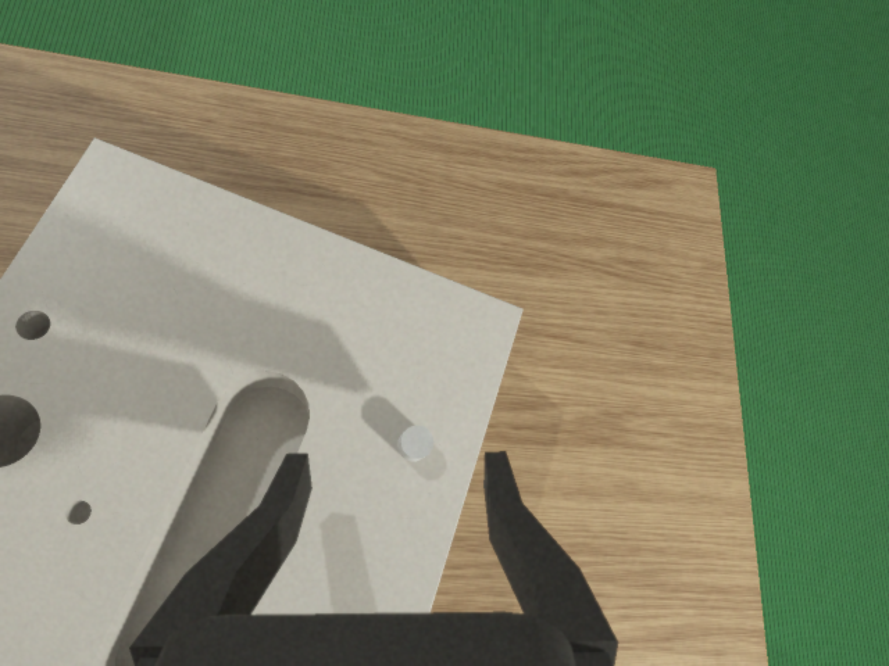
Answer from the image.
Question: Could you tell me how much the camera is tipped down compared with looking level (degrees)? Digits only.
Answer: 69

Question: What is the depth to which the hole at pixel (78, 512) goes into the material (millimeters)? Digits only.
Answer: 7

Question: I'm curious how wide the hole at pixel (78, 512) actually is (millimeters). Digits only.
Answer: 7

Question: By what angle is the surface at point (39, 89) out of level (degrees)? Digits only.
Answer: 0

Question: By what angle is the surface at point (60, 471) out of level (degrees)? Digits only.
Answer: 0

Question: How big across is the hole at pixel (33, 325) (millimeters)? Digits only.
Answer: 10

